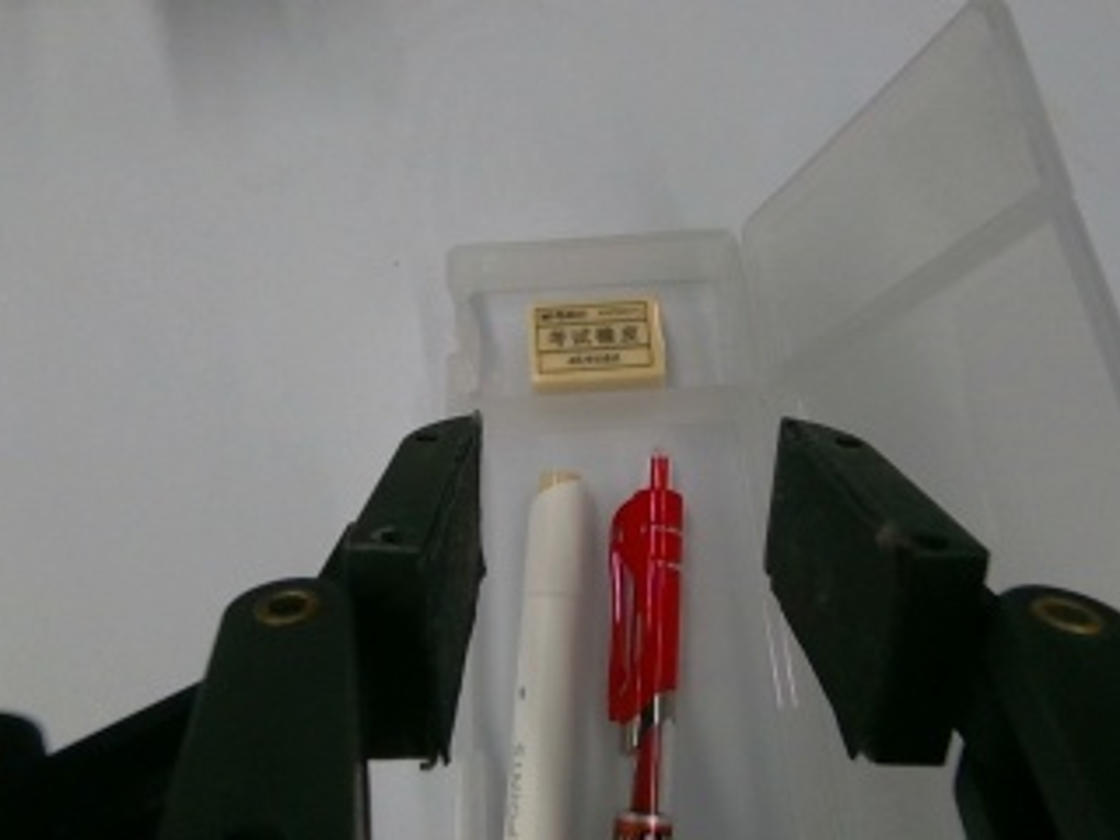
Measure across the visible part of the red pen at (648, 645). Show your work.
Physical span ≈ 1.4 cm
Opposite edges: (610, 645), (677, 645)
Span in the image = 677 - 610 = 67 px
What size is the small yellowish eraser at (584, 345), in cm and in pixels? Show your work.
Physical span ≈ 3.2 cm
Opposite edges: (528, 348), (661, 341)
Span in the image = √((661 - 528)² + (348 - 341)²) = 133 px
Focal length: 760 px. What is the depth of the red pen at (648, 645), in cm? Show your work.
Depth = focal length · physical span / span in the image = 760 · 1.4 / 67 = 15.9 cm
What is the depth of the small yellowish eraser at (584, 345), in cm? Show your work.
Depth = focal length · physical span / span in the image = 760 · 3.2 / 133 = 18.3 cm
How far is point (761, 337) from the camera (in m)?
0.19
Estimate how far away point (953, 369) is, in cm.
12.8
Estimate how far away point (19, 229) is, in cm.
21.9
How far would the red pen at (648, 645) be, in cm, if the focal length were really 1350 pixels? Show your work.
Depth = focal length · physical span / span in the image = 1350 · 1.4 / 67 = 28.2 cm
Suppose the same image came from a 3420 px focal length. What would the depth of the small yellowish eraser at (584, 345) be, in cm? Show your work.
Depth = focal length · physical span / span in the image = 3420 · 3.2 / 133 = 82.3 cm
